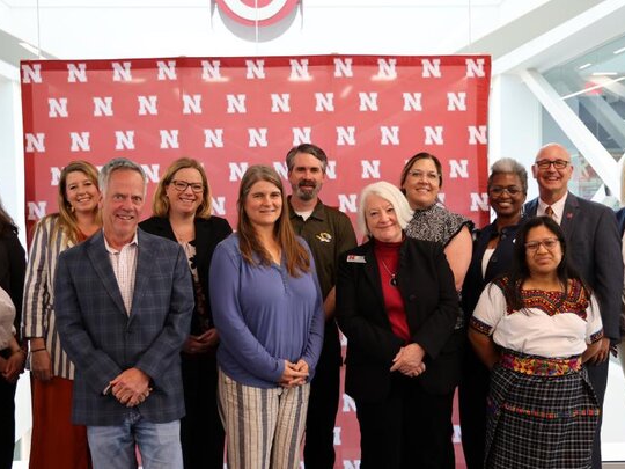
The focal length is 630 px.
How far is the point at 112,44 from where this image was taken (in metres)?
4.52

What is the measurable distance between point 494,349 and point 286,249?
45.0 inches

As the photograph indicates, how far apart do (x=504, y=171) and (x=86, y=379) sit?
7.61ft

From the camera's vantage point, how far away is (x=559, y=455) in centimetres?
287

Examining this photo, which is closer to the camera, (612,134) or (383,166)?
(383,166)

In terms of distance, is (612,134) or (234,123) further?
(612,134)

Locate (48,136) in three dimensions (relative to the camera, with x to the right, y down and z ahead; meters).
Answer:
(-1.68, -0.63, 3.99)

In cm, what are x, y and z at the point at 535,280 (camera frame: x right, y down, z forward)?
(104, 22, 297)

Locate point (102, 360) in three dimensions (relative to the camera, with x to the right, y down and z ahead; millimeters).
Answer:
(-815, 489, 2440)

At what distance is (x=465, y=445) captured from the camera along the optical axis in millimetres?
3368

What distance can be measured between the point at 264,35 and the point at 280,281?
8.40 ft

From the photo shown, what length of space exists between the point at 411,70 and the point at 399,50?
60 centimetres

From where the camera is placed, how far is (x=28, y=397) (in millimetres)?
8364

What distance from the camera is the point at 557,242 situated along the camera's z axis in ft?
9.57

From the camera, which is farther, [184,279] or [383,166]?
[383,166]

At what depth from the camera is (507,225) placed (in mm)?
3411

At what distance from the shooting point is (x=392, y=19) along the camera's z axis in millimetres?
4663

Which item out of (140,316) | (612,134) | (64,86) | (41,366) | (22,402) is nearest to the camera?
(140,316)

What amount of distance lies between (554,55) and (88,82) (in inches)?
157

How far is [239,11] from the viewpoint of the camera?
4.61m

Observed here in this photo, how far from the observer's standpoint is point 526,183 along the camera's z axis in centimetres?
344

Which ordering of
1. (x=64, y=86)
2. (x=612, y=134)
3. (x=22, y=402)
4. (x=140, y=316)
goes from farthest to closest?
1. (x=22, y=402)
2. (x=612, y=134)
3. (x=64, y=86)
4. (x=140, y=316)

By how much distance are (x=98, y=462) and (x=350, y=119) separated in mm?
2531
